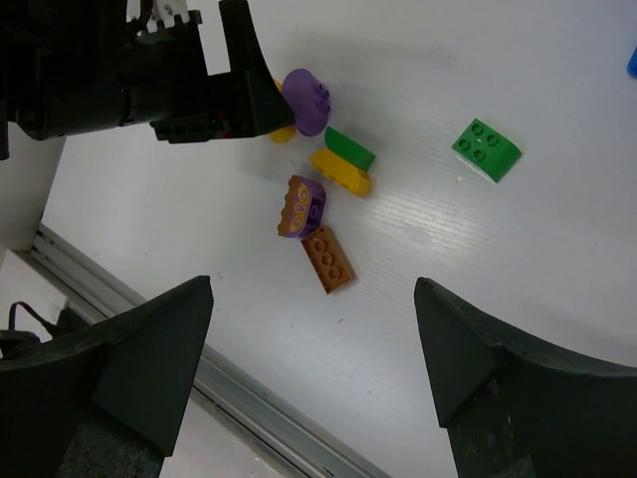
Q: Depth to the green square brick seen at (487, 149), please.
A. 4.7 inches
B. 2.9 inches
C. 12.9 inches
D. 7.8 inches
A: C. 12.9 inches
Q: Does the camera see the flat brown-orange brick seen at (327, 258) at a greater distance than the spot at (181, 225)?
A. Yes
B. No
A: B. No
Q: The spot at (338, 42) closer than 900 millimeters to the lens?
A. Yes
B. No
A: A. Yes
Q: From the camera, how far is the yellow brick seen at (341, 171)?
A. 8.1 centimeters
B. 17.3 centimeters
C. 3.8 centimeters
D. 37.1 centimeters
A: D. 37.1 centimeters
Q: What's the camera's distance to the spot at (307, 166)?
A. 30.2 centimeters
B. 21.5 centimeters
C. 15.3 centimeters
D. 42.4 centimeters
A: D. 42.4 centimeters
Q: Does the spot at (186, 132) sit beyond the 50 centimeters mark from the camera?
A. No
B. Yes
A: A. No
